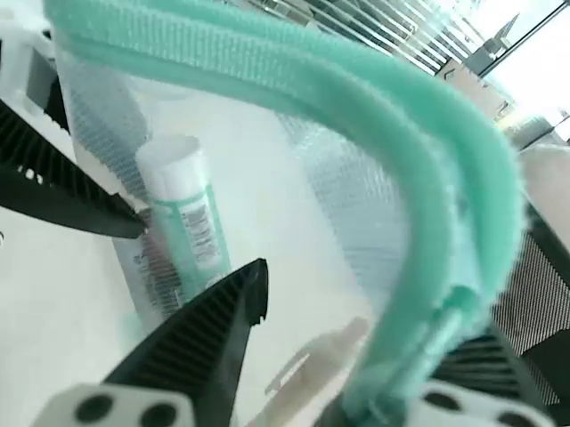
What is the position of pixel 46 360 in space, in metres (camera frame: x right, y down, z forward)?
(-0.172, 0.102, 0.278)

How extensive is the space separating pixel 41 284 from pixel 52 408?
0.27m

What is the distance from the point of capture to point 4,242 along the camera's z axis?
29.2 centimetres

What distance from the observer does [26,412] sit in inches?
10.20

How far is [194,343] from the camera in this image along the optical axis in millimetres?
92

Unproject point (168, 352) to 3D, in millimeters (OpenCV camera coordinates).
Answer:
(-27, 30, 87)

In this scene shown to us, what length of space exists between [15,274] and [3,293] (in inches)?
0.59

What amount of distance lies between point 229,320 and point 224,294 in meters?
0.01

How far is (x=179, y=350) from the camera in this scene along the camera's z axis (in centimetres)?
8.8

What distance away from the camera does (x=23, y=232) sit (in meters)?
0.30

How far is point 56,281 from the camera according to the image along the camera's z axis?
30.2cm

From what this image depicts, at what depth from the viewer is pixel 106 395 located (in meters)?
0.07

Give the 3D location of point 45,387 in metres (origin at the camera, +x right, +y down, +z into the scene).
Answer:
(-0.169, 0.118, 0.271)

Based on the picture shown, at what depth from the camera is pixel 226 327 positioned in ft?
0.33

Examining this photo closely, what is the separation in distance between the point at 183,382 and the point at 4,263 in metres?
0.28

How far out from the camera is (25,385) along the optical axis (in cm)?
26.5
